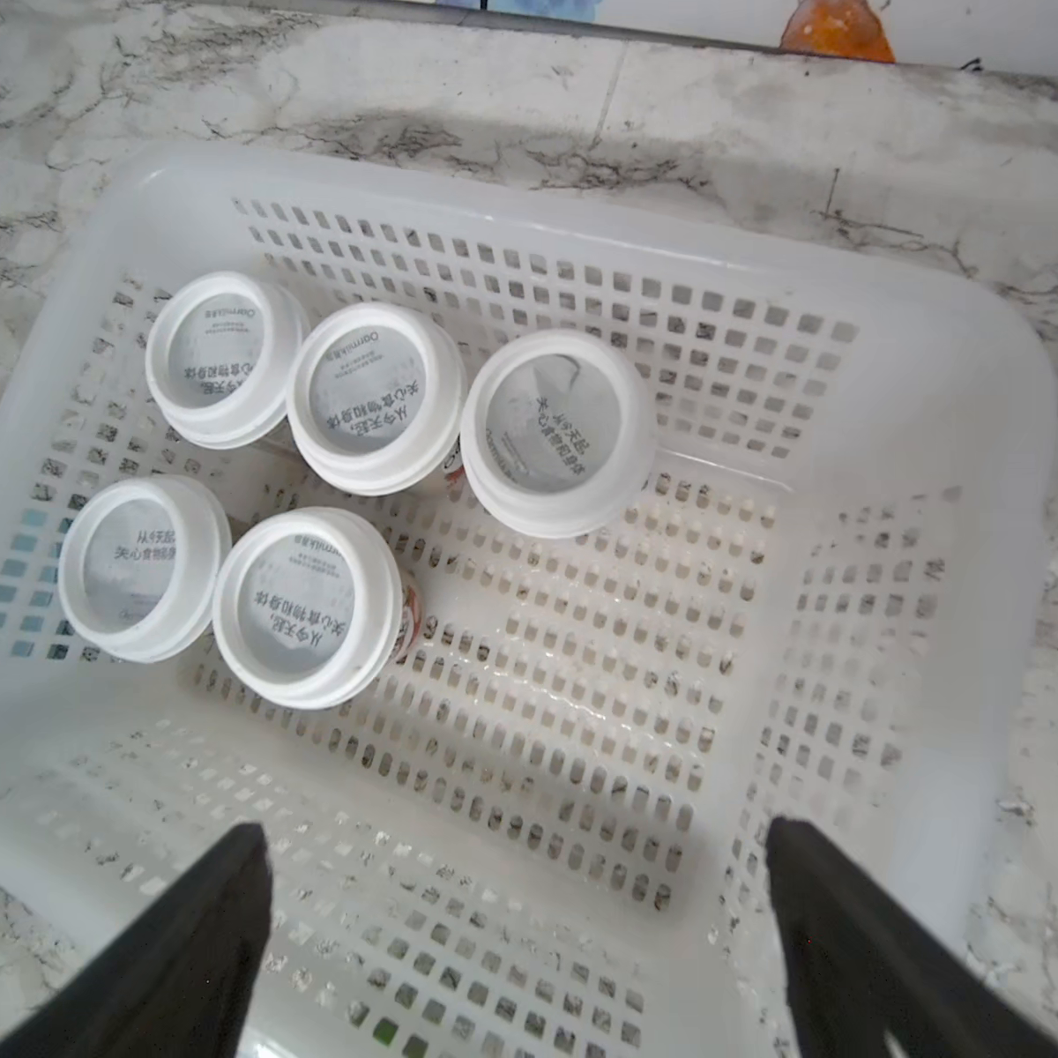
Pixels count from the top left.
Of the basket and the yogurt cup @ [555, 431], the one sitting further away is the basket.
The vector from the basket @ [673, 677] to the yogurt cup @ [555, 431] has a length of 0.122 m.
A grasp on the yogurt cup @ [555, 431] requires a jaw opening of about 0.066 m.
